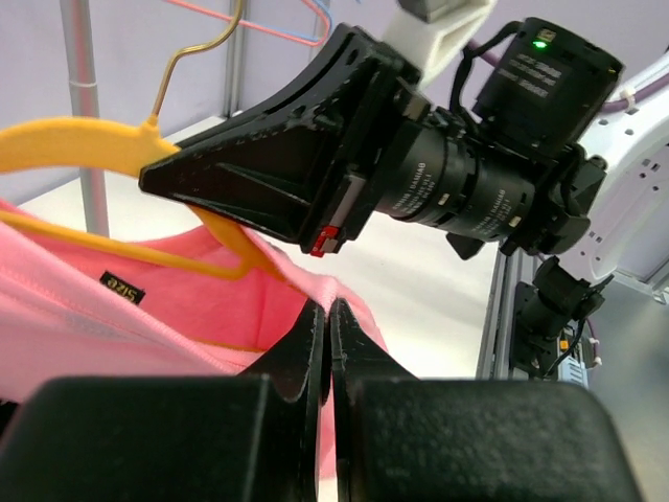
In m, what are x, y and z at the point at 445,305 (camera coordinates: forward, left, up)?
(0.653, -0.176, -0.082)

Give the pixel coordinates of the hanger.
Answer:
(94, 141)

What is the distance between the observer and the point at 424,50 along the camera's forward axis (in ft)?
0.56

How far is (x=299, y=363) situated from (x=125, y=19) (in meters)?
0.75

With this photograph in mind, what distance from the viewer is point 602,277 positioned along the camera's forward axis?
20.75 inches

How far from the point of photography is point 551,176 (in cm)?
25.2

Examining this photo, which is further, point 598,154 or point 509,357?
point 509,357

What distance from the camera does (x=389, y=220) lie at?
80.0 cm

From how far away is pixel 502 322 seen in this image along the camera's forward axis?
0.64 meters

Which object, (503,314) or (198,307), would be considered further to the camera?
(503,314)

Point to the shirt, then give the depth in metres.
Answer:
(157, 303), 0.210 metres

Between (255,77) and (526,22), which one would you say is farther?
(255,77)

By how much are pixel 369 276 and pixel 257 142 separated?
0.49 metres

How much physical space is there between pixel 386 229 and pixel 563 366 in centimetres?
36.8

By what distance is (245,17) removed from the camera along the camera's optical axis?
2.907 ft

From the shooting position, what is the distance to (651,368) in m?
0.66

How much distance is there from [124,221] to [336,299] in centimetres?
59.1

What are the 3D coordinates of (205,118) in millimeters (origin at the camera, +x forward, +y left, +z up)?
(940, 303, 315)

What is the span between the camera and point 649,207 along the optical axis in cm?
45.5
